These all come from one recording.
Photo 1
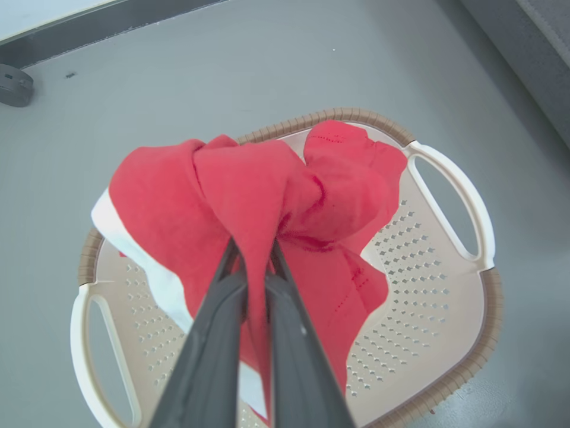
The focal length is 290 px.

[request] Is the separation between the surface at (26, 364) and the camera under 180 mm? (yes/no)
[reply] No
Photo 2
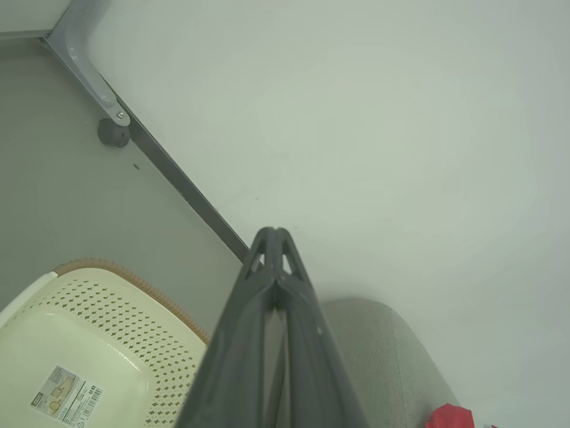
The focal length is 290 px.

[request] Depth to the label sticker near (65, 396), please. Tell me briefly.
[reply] 375 mm from the camera.
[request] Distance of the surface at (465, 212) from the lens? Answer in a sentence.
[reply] Its depth is about 645 mm.
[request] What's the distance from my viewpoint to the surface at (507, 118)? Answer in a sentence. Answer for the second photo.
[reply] Its depth is about 532 mm.
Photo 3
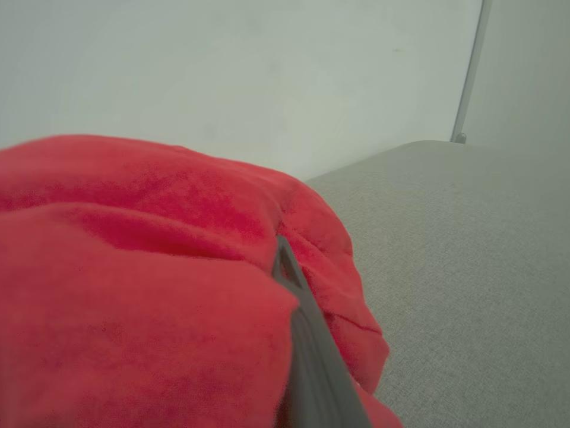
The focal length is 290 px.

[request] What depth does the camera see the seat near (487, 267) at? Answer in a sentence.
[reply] That's 325 mm.
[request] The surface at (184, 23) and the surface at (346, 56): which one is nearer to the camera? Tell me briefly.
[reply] Going with the surface at (184, 23).
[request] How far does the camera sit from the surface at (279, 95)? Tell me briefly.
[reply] Close to 500 mm.
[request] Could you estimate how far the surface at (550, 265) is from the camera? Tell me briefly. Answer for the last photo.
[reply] Somewhere near 328 mm.
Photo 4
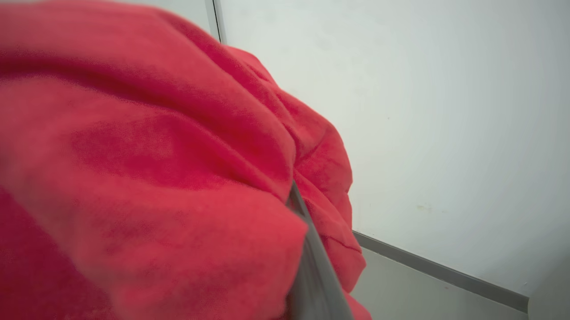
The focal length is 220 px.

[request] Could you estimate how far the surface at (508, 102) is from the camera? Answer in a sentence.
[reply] I'd estimate 358 mm.
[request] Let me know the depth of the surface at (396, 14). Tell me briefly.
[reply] Maybe 406 mm.
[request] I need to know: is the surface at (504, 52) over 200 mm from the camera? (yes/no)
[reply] Yes
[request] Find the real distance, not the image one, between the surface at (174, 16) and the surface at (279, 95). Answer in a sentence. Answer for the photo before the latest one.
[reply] The distance is about 190 mm.
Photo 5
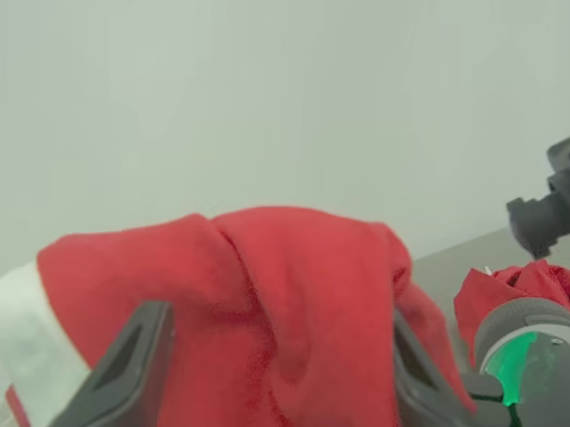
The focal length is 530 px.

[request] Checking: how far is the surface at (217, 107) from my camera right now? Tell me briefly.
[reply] Estimated at 680 mm.
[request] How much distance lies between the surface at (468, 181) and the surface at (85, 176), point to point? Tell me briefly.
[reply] Around 712 mm.
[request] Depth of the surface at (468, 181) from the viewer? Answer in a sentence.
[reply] That's 1027 mm.
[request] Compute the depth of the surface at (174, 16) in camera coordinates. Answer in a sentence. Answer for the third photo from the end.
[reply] The surface at (174, 16) sits about 369 mm away.
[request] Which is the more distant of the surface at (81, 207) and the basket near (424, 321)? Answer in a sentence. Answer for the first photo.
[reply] The surface at (81, 207), it's more distant.
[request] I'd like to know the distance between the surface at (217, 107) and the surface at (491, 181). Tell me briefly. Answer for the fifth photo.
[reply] 628 mm
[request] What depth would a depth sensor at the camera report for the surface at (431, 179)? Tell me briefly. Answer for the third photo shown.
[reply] Roughly 530 mm.
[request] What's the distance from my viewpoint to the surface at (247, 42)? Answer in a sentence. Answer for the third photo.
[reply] I'd estimate 436 mm.
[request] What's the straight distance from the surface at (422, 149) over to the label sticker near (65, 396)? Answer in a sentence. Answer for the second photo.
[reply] I get 739 mm.
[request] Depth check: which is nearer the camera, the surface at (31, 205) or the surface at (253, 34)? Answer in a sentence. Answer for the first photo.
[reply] The surface at (31, 205) is nearer.
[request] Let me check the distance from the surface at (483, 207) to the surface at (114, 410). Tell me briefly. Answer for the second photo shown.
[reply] 788 mm or so.
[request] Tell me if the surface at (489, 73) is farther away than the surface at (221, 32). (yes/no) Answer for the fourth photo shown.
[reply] No
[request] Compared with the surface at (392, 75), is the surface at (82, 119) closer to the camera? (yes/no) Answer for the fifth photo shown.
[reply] Yes
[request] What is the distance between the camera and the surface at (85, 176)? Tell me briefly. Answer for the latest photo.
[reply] 588 mm or so.
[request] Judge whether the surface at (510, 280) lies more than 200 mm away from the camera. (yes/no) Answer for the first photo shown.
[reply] Yes
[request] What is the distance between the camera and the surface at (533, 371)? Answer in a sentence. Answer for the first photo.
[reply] I'd say 382 mm.
